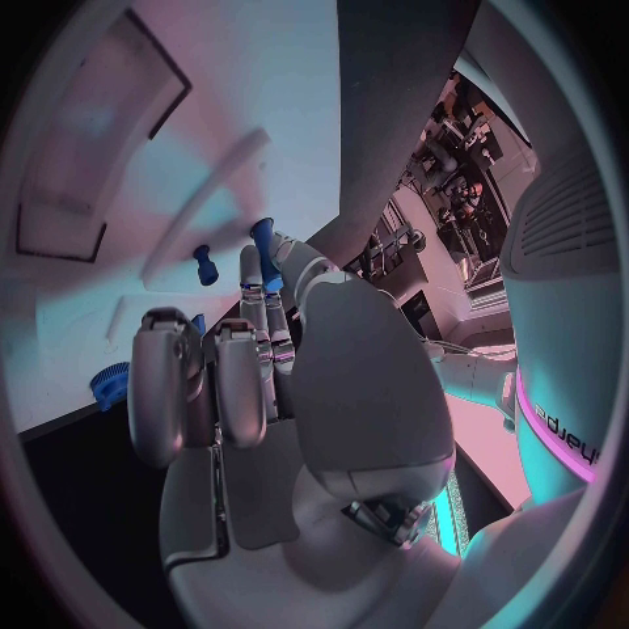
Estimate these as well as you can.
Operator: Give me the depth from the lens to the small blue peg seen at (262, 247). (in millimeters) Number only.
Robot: 126
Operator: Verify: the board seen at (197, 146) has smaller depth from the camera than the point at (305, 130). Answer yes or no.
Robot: yes
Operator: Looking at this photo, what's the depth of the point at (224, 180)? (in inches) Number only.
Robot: 3.0
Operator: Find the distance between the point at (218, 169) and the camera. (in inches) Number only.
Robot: 2.8
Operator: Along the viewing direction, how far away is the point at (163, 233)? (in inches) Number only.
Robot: 3.0
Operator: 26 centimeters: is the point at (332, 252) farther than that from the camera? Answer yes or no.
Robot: yes
